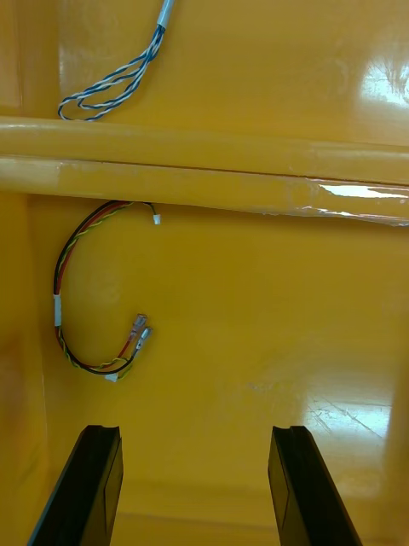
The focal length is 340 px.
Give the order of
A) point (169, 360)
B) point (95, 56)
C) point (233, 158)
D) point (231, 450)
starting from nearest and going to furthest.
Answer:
point (233, 158)
point (95, 56)
point (169, 360)
point (231, 450)

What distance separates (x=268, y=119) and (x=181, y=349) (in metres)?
0.158

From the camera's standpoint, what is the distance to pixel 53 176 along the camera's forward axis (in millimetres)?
142

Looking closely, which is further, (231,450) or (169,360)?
(231,450)

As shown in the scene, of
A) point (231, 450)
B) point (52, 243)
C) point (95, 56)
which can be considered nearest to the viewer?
point (95, 56)

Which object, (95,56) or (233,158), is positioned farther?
(95,56)

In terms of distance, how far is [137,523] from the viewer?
282mm

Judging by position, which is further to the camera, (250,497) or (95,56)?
(250,497)

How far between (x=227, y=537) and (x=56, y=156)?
1.041 feet

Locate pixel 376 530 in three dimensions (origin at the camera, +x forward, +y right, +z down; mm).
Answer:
(278, 150, 215)

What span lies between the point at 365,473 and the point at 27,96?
0.354m

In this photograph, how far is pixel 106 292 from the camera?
22.8 cm

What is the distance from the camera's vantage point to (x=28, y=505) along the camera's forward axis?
24.6cm

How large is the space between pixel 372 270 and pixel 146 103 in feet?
0.570

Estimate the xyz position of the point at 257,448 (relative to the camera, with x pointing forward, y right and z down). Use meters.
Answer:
(0.260, 0.047, 0.136)

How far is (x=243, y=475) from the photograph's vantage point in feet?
0.879

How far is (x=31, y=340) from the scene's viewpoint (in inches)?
9.23

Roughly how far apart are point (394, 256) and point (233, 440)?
0.579 feet

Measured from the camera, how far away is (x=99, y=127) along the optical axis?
136 mm

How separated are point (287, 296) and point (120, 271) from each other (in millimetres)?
112

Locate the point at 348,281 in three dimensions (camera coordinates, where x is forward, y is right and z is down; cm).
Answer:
(21.9, 9.8, 0.5)

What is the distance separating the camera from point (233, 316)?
0.229 metres

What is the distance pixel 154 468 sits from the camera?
270mm
